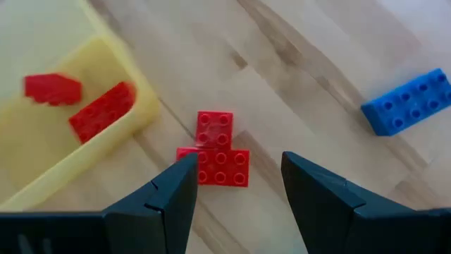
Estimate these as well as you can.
Query: Tell me whether the blue block at (x=420, y=98) is above or below the gripper axis in the wrist view, and how far.
Result: up 1.1 centimetres
Query: gripper to the blue block at (x=420, y=98): go left or go right?
Result: right
Query: Is the separation between the long red block at (x=223, y=164) and the tool tip below 4.1 centimetres? True or false?
Result: false
Query: Robot, how far are your fingertips from the yellow tray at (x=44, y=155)?
Result: 22.2 centimetres
Query: How far forward, along the gripper's axis, is the blue block at (x=420, y=98) from the tips of the jaws?
Result: 8.9 centimetres
